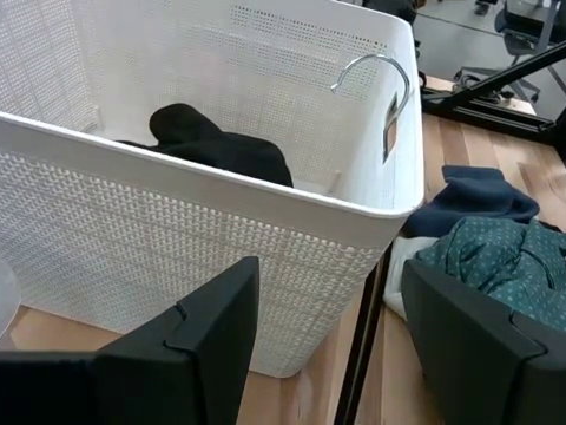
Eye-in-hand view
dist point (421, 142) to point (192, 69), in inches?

Just about 16.2 in.

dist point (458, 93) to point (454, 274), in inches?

Just about 29.5 in.

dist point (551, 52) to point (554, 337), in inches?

Just about 41.6 in.

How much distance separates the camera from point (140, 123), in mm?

Looks like 613 mm.

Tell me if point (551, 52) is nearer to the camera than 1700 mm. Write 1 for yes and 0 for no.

1

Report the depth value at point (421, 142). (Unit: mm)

Roughly 234 mm.

